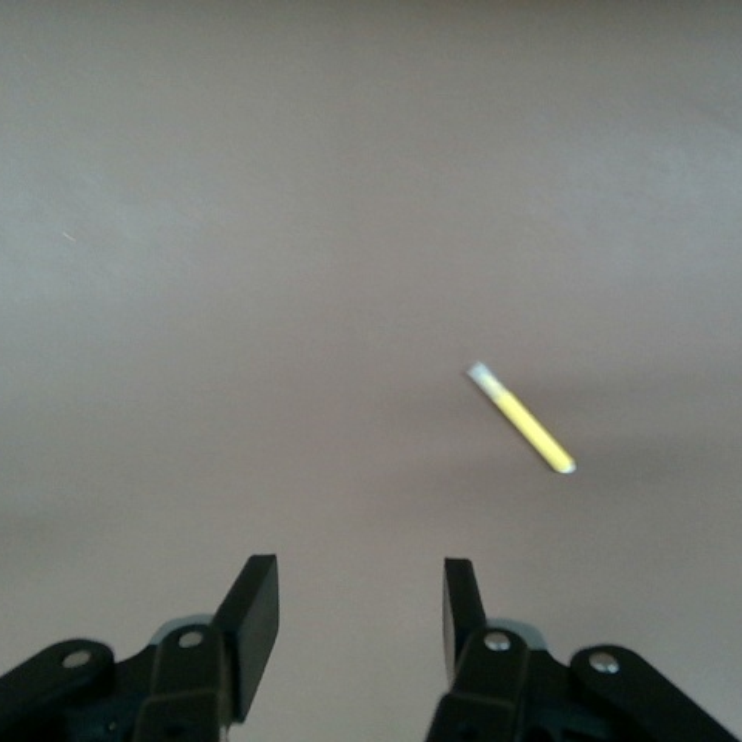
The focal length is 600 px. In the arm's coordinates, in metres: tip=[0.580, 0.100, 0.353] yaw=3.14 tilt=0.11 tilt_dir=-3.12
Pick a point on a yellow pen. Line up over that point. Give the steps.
Yellow pen: pixel (523, 418)
Spot straight below the gripper: (339, 396)
Gap right in the image ≈ 0.161 m
Gap up in the image ≈ -0.024 m
Image right, in the arm's axes = (cos(yaw), sin(yaw)) = (cos(3.14), sin(3.14)) = (-1.000, 0.002)
Image up, in the arm's axes = (-sin(yaw), cos(yaw)) = (-0.002, -1.000)
Move = gap right * image right + gap up * image up = 0.161 * (-1.000, 0.002) + (-0.024) * (-0.002, -1.000) = (-0.161, 0.024) m
New position = tip + move = (0.580, 0.100) + (-0.161, 0.024) = (0.419, 0.124) m
Length of the move = sqrt((-0.161)^2 + 0.024^2) = 0.163 m
Lined up to begin with (within 0.02 m)? 0.163 >= 0.02, so no
